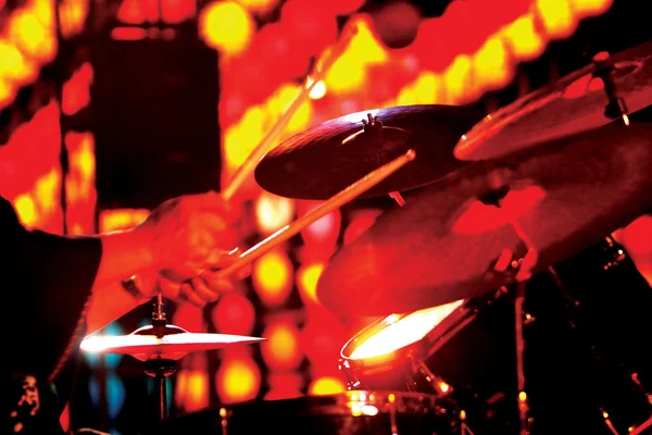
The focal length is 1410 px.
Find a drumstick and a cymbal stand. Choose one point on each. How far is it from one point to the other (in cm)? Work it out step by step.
Drumstick: pixel (318, 211), depth ~ 177.5 cm
Cymbal stand: pixel (160, 363), depth ~ 238.7 cm
Offset in the image plane ~ 37.3 cm
Depth offset = 238.7 - 177.5 = 61.2 cm
Straight-line distance = sqrt(offset in the image plane**2 + depth offset**2) = sqrt(37.3**2 + 61.2**2) = 71.7 cm
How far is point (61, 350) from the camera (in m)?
1.688
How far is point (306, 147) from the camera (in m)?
2.109
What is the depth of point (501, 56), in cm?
307.0
